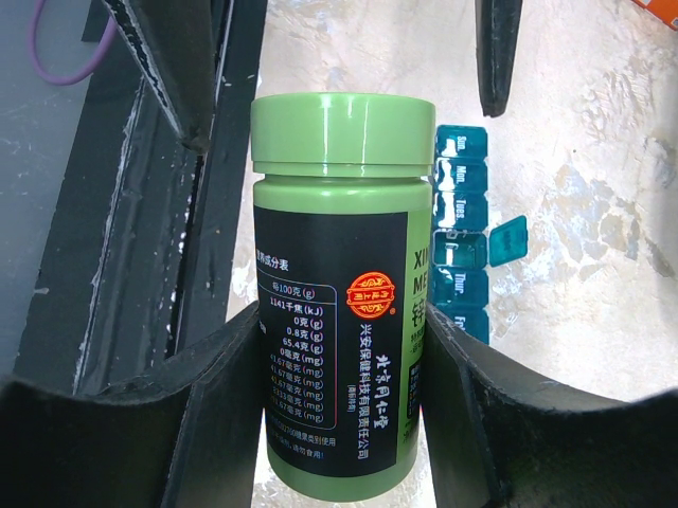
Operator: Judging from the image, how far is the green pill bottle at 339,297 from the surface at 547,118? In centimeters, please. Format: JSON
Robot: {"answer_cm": 32.9}
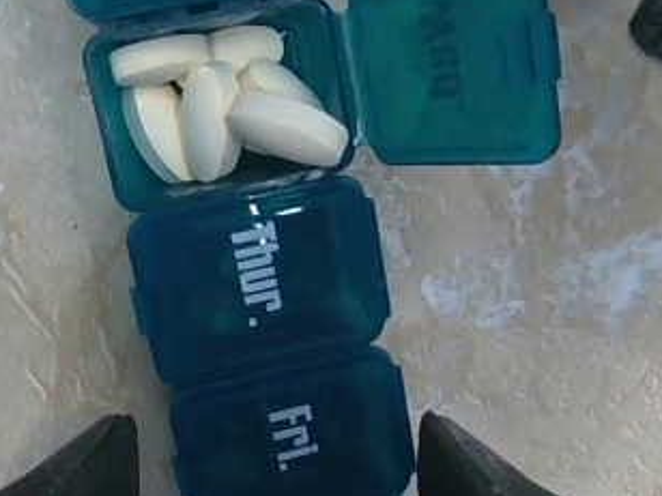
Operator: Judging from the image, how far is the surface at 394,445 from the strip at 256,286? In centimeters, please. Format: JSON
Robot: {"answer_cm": 3.7}
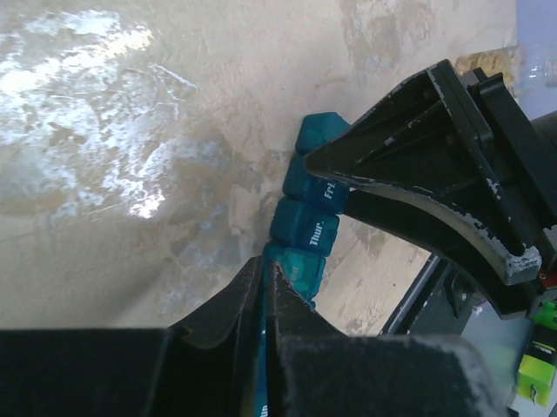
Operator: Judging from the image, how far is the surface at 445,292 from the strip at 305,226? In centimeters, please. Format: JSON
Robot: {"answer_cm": 29.9}
